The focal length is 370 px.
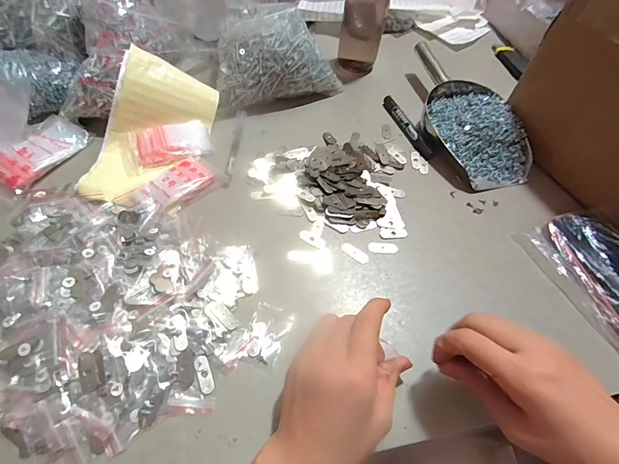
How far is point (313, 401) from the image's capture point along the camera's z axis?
0.28 m

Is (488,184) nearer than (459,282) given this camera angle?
No

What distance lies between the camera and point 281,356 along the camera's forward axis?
351 millimetres

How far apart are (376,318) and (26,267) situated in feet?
1.10

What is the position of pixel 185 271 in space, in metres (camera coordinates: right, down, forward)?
(-0.128, 0.041, 0.376)

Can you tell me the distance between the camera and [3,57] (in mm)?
463

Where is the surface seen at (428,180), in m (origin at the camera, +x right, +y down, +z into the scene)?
(0.159, -0.070, 0.498)

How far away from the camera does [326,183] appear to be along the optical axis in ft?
1.53

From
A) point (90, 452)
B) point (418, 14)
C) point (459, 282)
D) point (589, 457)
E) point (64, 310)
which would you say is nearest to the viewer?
point (589, 457)

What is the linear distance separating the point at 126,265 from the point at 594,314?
48.2 cm

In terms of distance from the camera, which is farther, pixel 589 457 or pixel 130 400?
pixel 130 400

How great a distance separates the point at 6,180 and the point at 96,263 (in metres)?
0.18

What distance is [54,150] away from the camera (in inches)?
17.84

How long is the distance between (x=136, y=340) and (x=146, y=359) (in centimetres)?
2.0

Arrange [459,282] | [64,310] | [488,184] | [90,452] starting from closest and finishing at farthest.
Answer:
[90,452], [64,310], [459,282], [488,184]

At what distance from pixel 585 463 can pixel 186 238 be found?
37.8cm

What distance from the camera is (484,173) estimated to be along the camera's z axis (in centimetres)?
50.9

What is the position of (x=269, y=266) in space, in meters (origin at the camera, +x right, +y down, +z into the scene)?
(-0.044, 0.038, 0.402)

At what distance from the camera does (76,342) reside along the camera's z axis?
31.8 cm

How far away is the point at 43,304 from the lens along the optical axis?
0.33 metres

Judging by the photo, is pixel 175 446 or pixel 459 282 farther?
pixel 459 282

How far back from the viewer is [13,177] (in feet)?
1.40

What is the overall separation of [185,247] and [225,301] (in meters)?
0.08
